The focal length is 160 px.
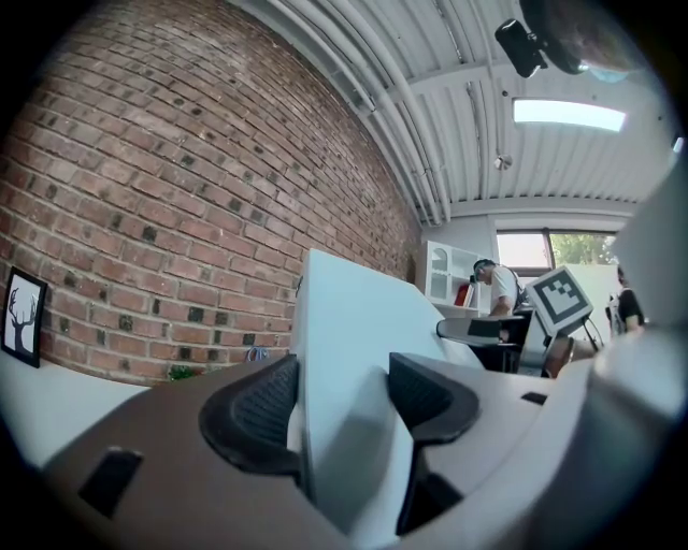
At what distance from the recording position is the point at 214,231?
408 mm

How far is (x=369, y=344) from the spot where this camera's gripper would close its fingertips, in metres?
0.011

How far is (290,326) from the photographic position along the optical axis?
63.2cm

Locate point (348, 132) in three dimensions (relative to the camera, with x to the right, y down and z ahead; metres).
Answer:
(0.032, -1.021, 0.944)

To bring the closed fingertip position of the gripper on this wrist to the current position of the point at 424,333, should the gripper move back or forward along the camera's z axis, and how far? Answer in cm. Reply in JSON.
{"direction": "forward", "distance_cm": 3.7}

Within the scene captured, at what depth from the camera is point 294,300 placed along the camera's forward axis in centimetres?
64.7

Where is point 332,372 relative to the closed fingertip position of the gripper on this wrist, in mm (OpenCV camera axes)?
(-15, 3, -24)

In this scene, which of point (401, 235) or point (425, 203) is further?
point (425, 203)

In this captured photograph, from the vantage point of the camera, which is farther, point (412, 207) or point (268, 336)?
point (412, 207)

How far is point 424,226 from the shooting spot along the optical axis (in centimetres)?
255.0

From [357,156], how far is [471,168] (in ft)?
5.633

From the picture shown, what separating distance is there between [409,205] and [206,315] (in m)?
2.315

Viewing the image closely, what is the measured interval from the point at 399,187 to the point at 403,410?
82.07 inches

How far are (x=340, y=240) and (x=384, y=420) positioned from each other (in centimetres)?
85.2

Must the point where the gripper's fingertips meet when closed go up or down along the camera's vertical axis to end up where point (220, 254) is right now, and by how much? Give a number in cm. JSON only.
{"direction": "up", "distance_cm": 11.8}

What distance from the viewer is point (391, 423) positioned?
0.236 ft

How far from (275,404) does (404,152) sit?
191.7cm

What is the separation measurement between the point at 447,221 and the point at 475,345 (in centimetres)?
263.2

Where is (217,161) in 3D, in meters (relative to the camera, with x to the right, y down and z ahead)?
(-0.411, -0.369, 0.384)

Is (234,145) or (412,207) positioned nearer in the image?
(234,145)

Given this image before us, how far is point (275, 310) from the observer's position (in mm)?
582

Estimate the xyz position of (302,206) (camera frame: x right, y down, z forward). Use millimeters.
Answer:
(-183, -301, 671)

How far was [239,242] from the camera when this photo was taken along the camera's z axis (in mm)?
473

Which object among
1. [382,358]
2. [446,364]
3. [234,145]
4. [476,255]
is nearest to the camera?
[446,364]

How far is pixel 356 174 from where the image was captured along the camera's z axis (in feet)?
3.320

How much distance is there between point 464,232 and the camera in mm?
2154

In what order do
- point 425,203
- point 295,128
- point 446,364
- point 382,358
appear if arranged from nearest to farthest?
point 446,364 < point 382,358 < point 295,128 < point 425,203
